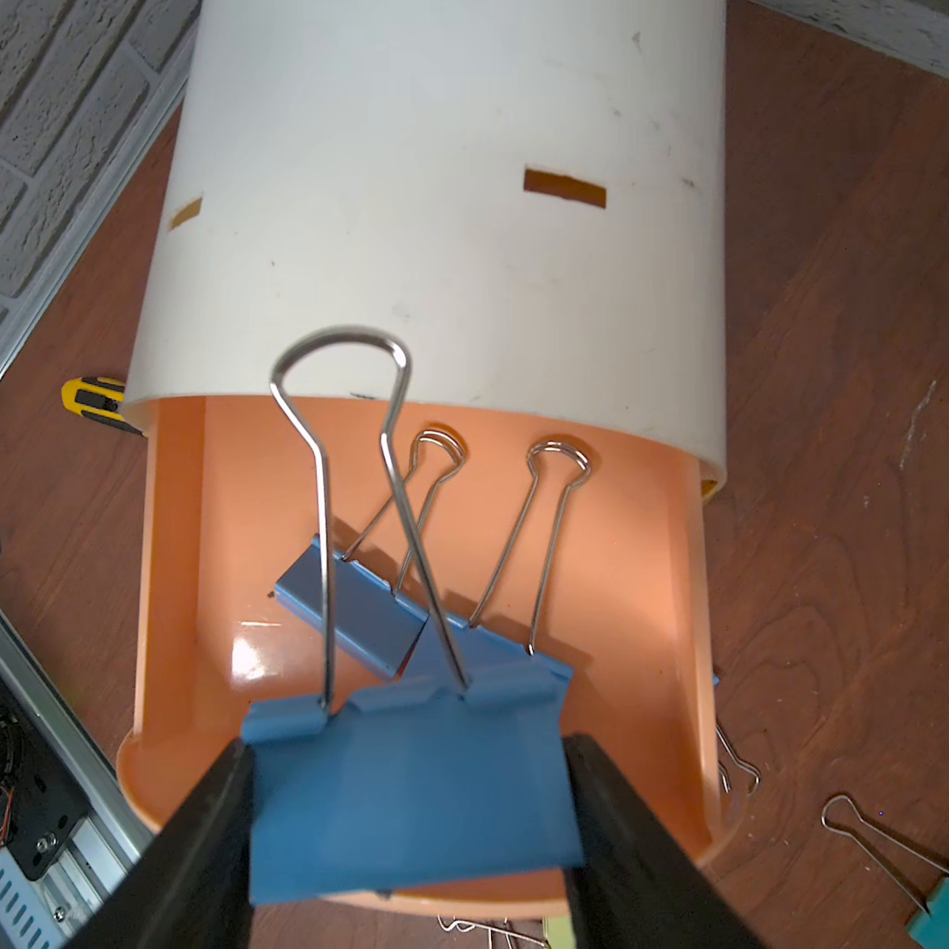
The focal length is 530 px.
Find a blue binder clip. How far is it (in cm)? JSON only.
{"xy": [364, 812], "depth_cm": 7.7}
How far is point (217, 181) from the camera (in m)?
0.149
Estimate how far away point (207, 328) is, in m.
0.141
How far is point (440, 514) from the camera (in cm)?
19.3
